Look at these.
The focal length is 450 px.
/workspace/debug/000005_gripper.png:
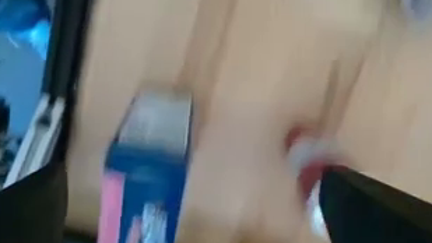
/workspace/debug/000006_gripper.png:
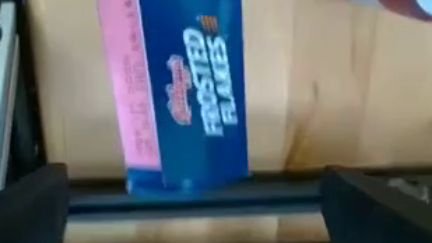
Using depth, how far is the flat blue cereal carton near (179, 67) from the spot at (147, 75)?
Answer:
0.9cm
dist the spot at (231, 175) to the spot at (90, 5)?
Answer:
14.3cm
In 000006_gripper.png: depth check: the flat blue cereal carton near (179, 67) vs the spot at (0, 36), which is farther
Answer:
the spot at (0, 36)
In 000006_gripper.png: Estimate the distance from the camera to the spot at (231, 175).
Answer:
14.3cm
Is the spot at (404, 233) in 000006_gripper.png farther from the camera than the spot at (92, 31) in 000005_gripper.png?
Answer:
no
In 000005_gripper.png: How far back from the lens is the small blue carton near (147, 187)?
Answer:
21.6cm
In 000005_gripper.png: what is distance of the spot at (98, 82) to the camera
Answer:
33.1cm
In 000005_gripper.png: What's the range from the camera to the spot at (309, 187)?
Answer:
27.0cm
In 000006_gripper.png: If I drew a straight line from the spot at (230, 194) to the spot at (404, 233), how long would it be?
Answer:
19.8cm
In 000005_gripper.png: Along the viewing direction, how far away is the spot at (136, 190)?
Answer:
21.6cm
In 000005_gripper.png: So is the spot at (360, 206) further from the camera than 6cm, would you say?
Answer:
yes
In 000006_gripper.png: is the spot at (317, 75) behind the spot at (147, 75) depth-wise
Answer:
yes
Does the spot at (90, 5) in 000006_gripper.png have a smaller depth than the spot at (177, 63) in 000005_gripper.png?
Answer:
yes
